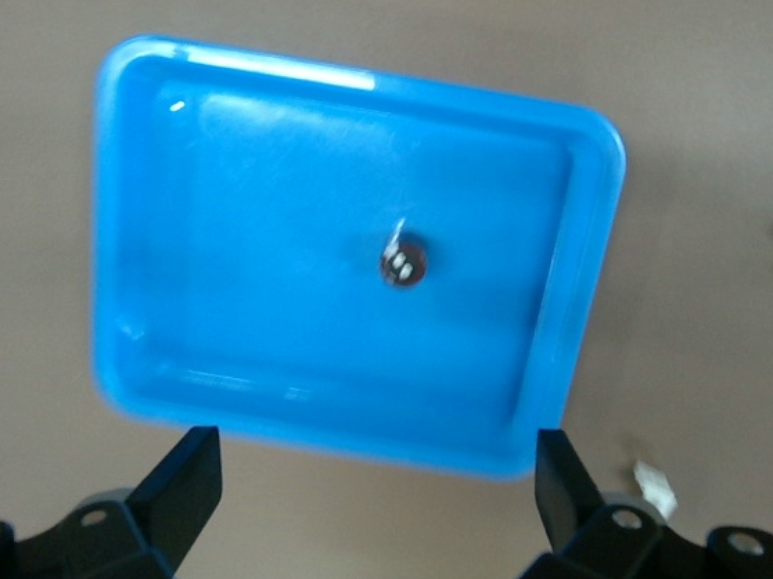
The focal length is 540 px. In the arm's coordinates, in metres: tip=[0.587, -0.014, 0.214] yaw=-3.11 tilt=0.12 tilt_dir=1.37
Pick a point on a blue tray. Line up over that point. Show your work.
Blue tray: at (261, 177)
Where the gripper would land: (405, 279)
Offset right in the image ~ -0.098 m
Offset up in the image ~ 0.074 m
Image right, in the arm's axes = (cos(yaw), sin(yaw)) = (cos(-3.11), sin(-3.11)) = (-1.000, -0.032)
Image up, in the arm's axes = (-sin(yaw), cos(yaw)) = (0.032, -1.000)
Move = offset right * image right + offset up * image up = -0.098 * (-1.000, -0.032) + 0.074 * (0.032, -1.000) = (0.100, -0.071) m
New position = tip + move = (0.587, -0.014) + (0.100, -0.071) = (0.687, -0.085) m
Distance to move = sqrt(0.100**2 + (-0.071)**2) = 0.123 m
Lined up before the move (within 0.02 m)? 0.123 >= 0.02, so no
